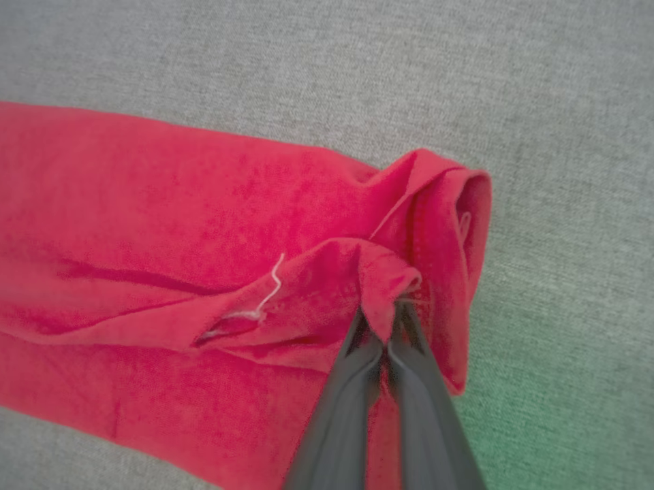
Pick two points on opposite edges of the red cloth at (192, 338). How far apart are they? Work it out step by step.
Physical span ~ 12.1 cm
Opposite edges: (178, 464), (217, 132)
Apparent span = sqrt((217 - 178)**2 + (464 - 132)**2) = 334 px
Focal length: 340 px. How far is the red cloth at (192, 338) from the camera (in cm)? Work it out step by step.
Distance from the camera = focal length * physical span / apparent span = 340 * 12.1 / 334 = 12.3 cm
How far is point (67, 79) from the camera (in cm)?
15.2
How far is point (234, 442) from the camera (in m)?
0.11
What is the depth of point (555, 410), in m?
0.10
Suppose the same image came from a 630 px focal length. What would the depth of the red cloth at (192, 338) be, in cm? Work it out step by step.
Distance from the camera = focal length * physical span / apparent span = 630 * 12.1 / 334 = 22.8 cm
